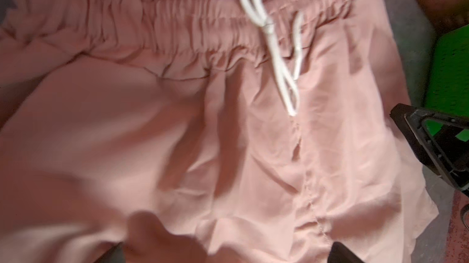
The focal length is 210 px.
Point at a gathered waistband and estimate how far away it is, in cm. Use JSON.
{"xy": [164, 10], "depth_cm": 13.2}
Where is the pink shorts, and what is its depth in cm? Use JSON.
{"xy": [125, 133], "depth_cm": 12.6}
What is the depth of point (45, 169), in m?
0.11
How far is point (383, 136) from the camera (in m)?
0.22
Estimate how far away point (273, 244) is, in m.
0.17
